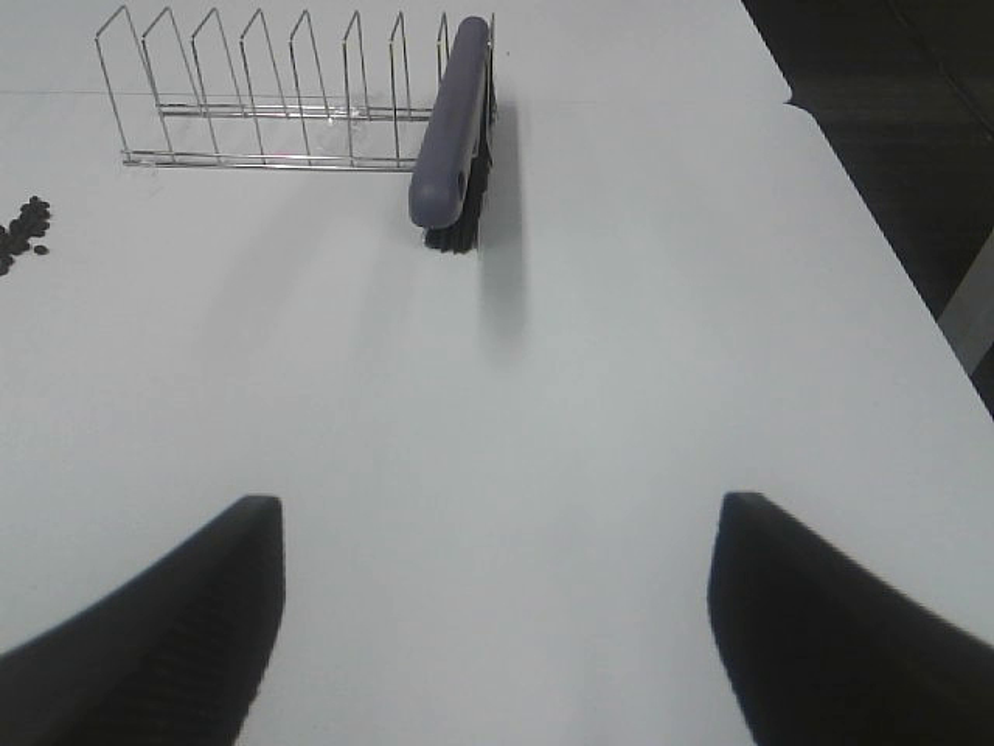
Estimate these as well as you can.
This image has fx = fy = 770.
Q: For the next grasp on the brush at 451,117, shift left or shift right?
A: left
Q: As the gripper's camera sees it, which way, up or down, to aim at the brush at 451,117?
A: up
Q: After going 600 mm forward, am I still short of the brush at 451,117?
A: no
